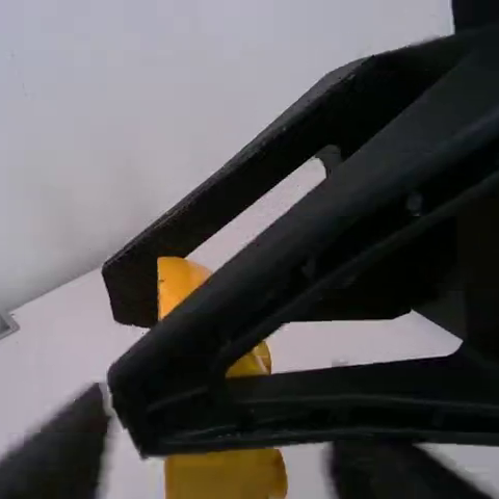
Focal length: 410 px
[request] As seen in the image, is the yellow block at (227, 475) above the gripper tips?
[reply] No.
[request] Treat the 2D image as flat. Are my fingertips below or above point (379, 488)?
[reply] Above.
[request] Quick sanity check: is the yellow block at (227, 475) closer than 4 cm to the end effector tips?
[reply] Yes.
